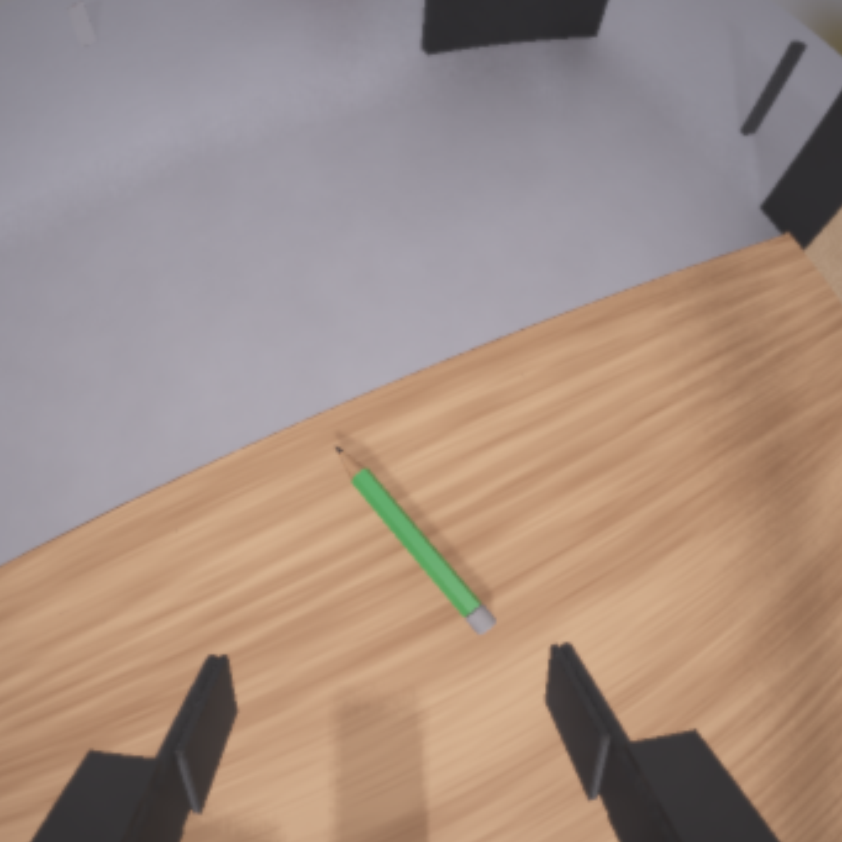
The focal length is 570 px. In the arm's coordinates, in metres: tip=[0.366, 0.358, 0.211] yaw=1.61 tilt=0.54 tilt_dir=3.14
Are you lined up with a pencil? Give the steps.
Pencil: pixel (418, 546)
Going straight down, the gripper lands at: (382, 671)
Gap right in the image ≈ 0.016 m
Gap up in the image ≈ 0.051 m
Image right, in the arm's axes = (cos(yaw), sin(yaw)) = (cos(1.61), sin(1.61)) = (-0.039, 0.999)
Image up, in the arm's axes = (-sin(yaw), cos(yaw)) = (-0.999, -0.039)
Move = gap right × image right + gap up × image up = 0.016 × (-0.039, 0.999) + 0.051 × (-0.999, -0.039) = (-0.052, 0.014) m
Target = tip + move = (0.366, 0.358) + (-0.052, 0.014) = (0.314, 0.372) m
Distance to move = √((-0.052)² + 0.014²) = 0.054 m
Lined up (within 0.02 m)? 0.054 ≥ 0.02, so no
